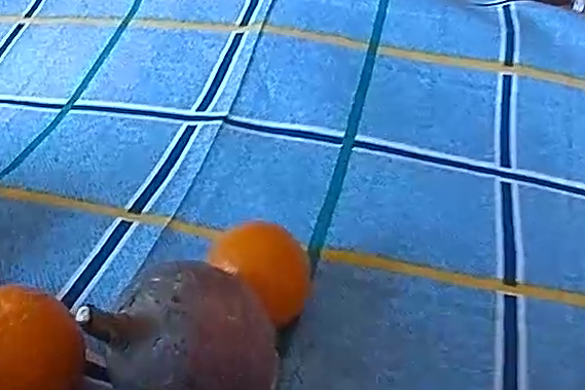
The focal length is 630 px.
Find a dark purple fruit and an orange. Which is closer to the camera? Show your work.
Dark purple fruit: at (190, 335), depth ≈ 15.6 cm
Orange: at (264, 256), depth ≈ 19.9 cm
Depths: 15.6 < 19.9
Answer: dark purple fruit
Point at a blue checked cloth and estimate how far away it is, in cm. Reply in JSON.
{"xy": [573, 238], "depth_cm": 24.1}
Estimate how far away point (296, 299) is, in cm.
20.4
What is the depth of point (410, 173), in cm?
27.6
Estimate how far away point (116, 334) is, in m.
0.155
